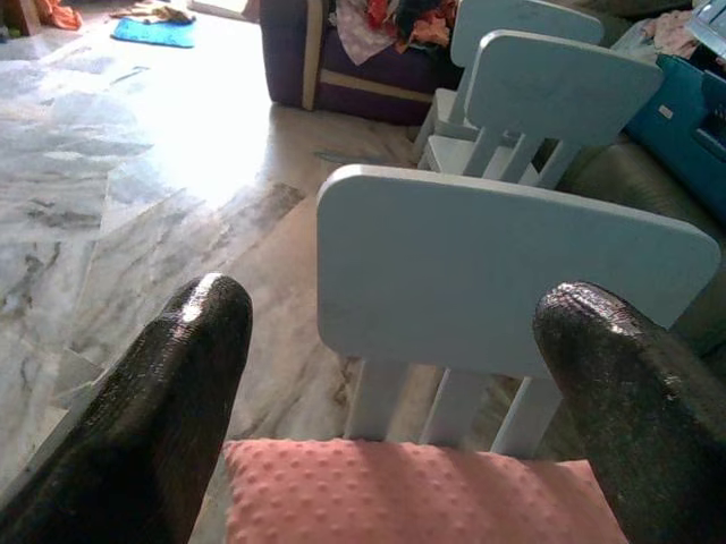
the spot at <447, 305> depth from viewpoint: 16.1 inches
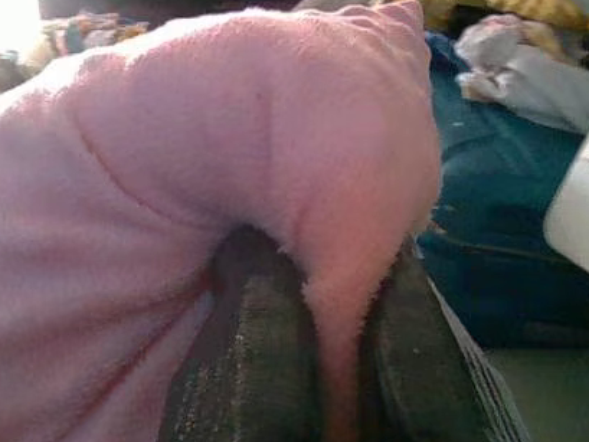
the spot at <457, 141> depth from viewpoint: 24.7 inches
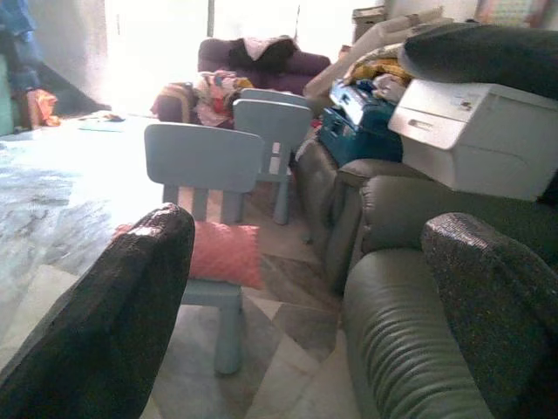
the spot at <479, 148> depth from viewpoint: 37.7 inches
